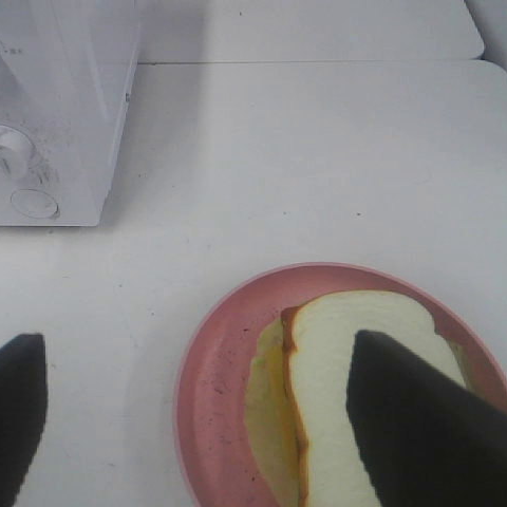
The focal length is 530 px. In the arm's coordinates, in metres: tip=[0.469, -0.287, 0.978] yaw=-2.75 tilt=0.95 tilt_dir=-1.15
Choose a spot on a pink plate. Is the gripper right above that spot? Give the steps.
Pink plate: at (222, 474)
Spot straight below the gripper: (206, 503)
Gap right in the image ≈ 0.011 m
Gap up in the image ≈ 0.015 m
Image right, in the arm's axes = (cos(yaw), sin(yaw)) = (cos(-2.75), sin(-2.75)) = (-0.924, -0.382)
Image up, in the arm's axes = (-sin(yaw), cos(yaw)) = (0.382, -0.924)
Move = gap right × image right + gap up × image up = 0.011 × (-0.924, -0.382) + 0.015 × (0.382, -0.924) = (-0.004, -0.018) m
Target = tip + move = (0.469, -0.287) + (-0.004, -0.018) = (0.465, -0.305) m
Distance to move = √((-0.004)² + (-0.018)²) = 0.018 m
Lined up (within 0.02 m)? 0.018 < 0.02, so yes
